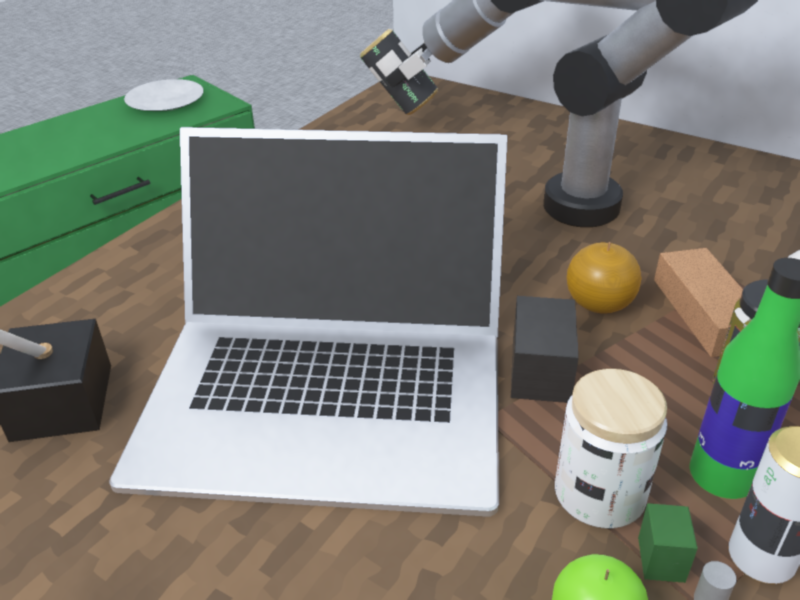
Work out how far the surface at [67, 36] is from the box at [544, 349]. Answer in m. approx. 4.124 metres
Work out how far the bottle at [751, 389] is from the can at [771, 514]. Answer in m. approx. 0.097 metres
Work out how far the surface at [778, 581] is from the surface at [679, 49]. Answer in m. approx. 0.865 metres
Work out how far the laptop at [322, 366] is from the surface at [54, 342]. Answer in m. approx. 0.270 metres
Work out how far the surface at [741, 442] is from the surface at [473, 282]. Answer in m. approx. 0.321 metres
